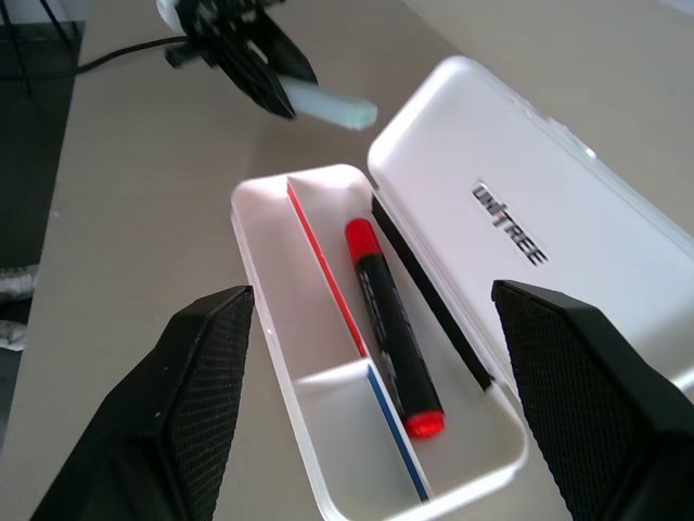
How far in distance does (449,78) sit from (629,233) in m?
0.131

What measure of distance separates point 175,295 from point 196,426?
0.603 feet

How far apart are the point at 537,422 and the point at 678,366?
0.098 m

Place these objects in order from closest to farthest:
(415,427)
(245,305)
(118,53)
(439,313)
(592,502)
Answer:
1. (592,502)
2. (245,305)
3. (415,427)
4. (439,313)
5. (118,53)

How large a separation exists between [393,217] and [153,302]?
0.142 meters

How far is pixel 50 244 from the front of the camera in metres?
0.256

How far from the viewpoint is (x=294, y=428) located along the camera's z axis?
0.603ft

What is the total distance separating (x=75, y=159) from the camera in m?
0.305

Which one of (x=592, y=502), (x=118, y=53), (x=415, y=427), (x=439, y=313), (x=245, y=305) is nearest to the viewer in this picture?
(x=592, y=502)

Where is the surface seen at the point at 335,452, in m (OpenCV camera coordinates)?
(-0.002, 0.083, 0.186)

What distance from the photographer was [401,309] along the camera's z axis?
0.695 feet

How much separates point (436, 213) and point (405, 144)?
52 mm

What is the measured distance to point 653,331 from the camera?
15.0cm

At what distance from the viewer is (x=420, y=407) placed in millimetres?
179

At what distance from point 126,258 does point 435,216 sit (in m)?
0.180

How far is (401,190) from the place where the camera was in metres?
0.254

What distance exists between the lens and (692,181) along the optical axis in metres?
0.314

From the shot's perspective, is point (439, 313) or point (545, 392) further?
point (439, 313)

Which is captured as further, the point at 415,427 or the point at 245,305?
the point at 415,427

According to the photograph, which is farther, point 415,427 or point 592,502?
point 415,427

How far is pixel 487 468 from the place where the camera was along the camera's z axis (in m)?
0.179

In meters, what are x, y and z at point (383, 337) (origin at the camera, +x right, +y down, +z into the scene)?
(0.020, 0.036, 0.202)

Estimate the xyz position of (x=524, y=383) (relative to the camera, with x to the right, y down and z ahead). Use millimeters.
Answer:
(38, 25, 88)
